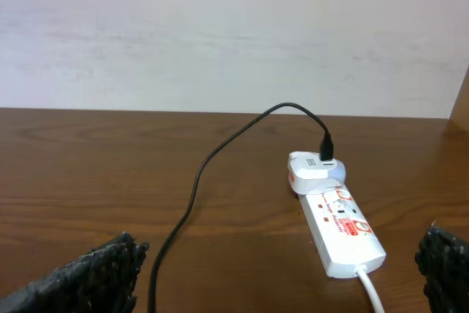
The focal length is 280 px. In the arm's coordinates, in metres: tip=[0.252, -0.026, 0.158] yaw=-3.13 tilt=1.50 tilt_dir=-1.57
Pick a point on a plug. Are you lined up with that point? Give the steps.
Plug: at (312, 170)
Going straight down, the gripper lands: below the image
Gap right in the image ~ 0.058 m
Gap up in the image ~ 0.226 m
Image right, in the arm's axes = (cos(yaw), sin(yaw)) = (cos(-3.13), sin(-3.13)) = (-1.000, -0.012)
Image up, in the arm's axes = (-sin(yaw), cos(yaw)) = (0.012, -1.000)
Move = gap right * image right + gap up * image up = 0.058 * (-1.000, -0.012) + 0.226 * (0.012, -1.000) = (-0.055, -0.227) m
Goal = tip + move = (0.252, -0.026) + (-0.055, -0.227) = (0.197, -0.253) m
Distance to move = sqrt((-0.055)**2 + (-0.227)**2) = 0.234 m
Lined up (within 0.02 m)? 0.234 >= 0.02, so no
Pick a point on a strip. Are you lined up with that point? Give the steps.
Strip: at (340, 230)
Going straight down, the gripper lands: below the image
Gap right in the image ~ 0.087 m
Gap up in the image ~ 0.162 m
Image right, in the arm's axes = (cos(yaw), sin(yaw)) = (cos(-3.13), sin(-3.13)) = (-1.000, -0.012)
Image up, in the arm's axes = (-sin(yaw), cos(yaw)) = (0.012, -1.000)
Move = gap right * image right + gap up * image up = 0.087 * (-1.000, -0.012) + 0.162 * (0.012, -1.000) = (-0.085, -0.163) m
Goal = tip + move = (0.252, -0.026) + (-0.085, -0.163) = (0.167, -0.189) m
Distance to move = sqrt((-0.085)**2 + (-0.163)**2) = 0.184 m
Lined up (within 0.02 m)? 0.184 >= 0.02, so no
